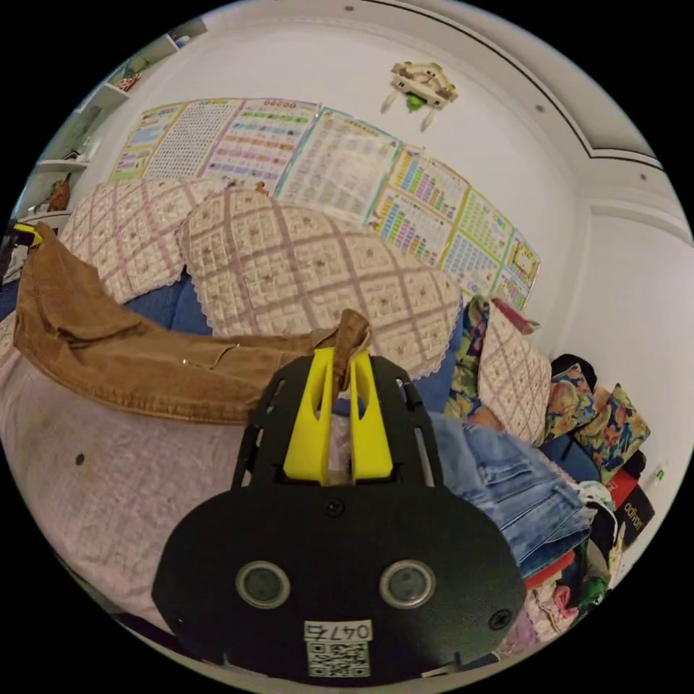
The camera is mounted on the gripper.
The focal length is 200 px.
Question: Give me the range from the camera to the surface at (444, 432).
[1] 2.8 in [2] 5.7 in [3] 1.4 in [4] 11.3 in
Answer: 4

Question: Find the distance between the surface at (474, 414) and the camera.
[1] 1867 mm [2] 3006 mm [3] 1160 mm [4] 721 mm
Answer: 4

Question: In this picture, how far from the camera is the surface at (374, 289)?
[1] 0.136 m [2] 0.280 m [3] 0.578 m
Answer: 3

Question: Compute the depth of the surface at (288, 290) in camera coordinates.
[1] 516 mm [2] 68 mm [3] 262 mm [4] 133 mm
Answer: 1

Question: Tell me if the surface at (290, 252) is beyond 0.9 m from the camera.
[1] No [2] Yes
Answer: 1

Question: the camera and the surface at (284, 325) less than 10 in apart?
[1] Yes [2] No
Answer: 2

